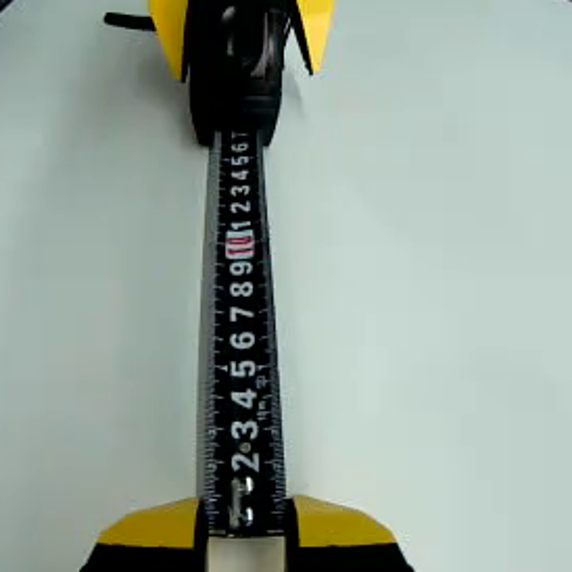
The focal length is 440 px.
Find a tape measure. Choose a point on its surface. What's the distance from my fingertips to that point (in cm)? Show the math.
Where the fingertips would meet: at (263, 497), depth ~ 12.5 cm
Tape measure: at (245, 493), depth ~ 11.4 cm
Forward = object depth - fingertip depth = 11.4 - 12.5 = -1.1 cm
Right of the fingertips ~ -0.5 cm
Down from the fingertips ~ -0.7 cm
Distance = sqrt(forward**2 + right**2 + down**2) = sqrt((-1.1)**2 + (-0.5)**2 + (-0.7)**2) = 1.4 cm
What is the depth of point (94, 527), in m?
0.122
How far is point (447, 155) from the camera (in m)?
0.214
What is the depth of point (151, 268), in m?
0.176
